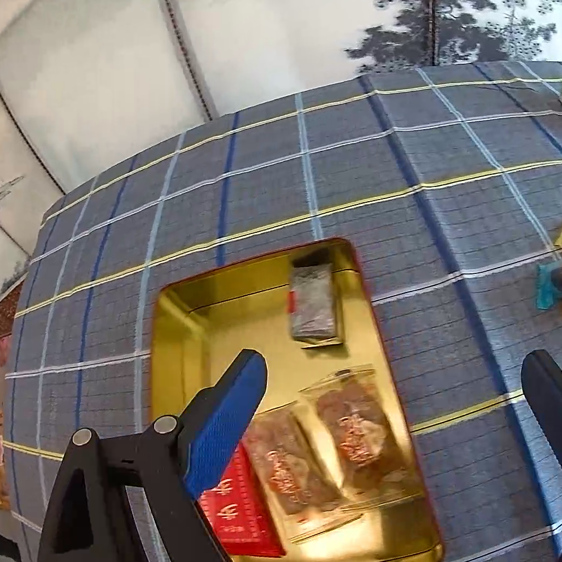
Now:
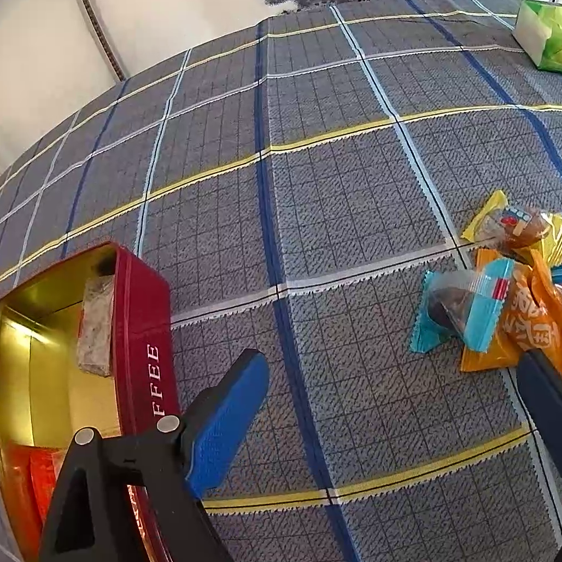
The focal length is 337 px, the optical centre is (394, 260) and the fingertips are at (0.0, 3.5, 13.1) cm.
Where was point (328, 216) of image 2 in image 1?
[475, 231]
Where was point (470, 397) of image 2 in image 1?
out of view
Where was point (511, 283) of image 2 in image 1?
out of view
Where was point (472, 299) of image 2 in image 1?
out of view
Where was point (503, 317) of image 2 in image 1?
out of view
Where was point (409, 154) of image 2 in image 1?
[514, 194]
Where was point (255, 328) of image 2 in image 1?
[442, 300]
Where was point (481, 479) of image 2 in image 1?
out of view
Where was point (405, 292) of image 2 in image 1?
[529, 275]
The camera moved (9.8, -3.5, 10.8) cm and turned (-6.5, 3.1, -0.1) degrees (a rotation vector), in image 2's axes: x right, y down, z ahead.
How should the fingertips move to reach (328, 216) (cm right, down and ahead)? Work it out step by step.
Match in image 1: (475, 231)
Lens distortion: small
Without the rotation = (475, 231) rotated by (6.5, -3.1, 0.1) degrees = (457, 193)
Shift in x = 457 - 328 = 129 px
Pixels from centre = 457 - 394 = 63 px
Depth = (focal length · move right - pixels from centre · move ahead) / shift = (337 · 9.8 - 63 · 10.8) / 129 = (3302.6 - 680.4) / 129 = 2622.2 / 129 = 20.3 cm
Right of the camera = (x - centre x) · depth / focal length = (328 - 394) · 20.3 / 337 = -4.0 cm
Down from the camera = (y - centre y) · depth / focal length = (216 - 260) · 20.3 / 337 = -2.7 cm
Offset = (right, down, depth) - fingertips = (-4.0, -2.7, 20.3) - (0.0, 3.5, 13.1) = (-4.0, -6.2, 7.2) cm
Would closing now pinch that exact spot? no
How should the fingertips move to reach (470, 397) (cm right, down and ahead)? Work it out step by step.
Match in image 1: out of view, so can't triangulate
Estimated depth ≈ 15.1 cm
Right of the camera ≈ 3.7 cm
Down from the camera ≈ 6.7 cm
Offset = (right, down, depth) - fingertips = (3.7, 6.7, 15.1) - (0.0, 3.5, 13.1) = (3.7, 3.2, 2.0) cm
Would closing now pinch that exact spot? no
